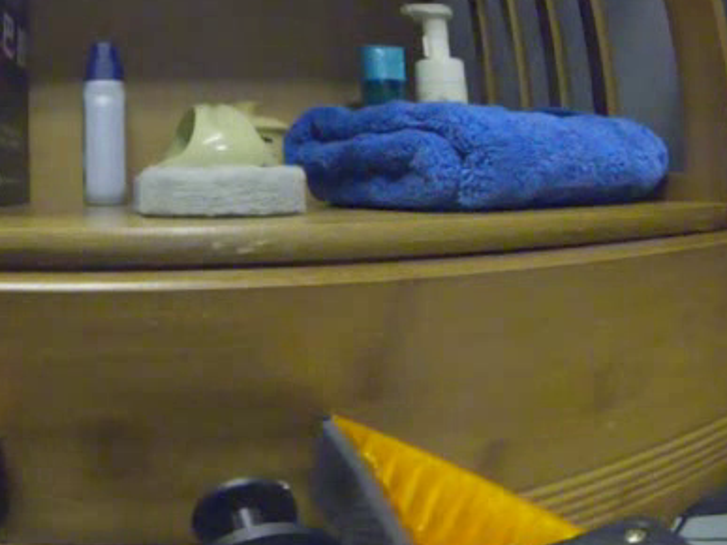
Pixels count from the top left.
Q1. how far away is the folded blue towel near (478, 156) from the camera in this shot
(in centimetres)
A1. 26.6 cm

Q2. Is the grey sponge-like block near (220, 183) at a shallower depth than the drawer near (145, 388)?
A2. No

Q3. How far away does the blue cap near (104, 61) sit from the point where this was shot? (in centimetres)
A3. 41.6 cm

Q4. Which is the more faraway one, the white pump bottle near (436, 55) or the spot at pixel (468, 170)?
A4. The white pump bottle near (436, 55)

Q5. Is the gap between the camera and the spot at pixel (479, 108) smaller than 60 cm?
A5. Yes

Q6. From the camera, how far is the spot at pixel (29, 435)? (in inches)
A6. 5.7 in

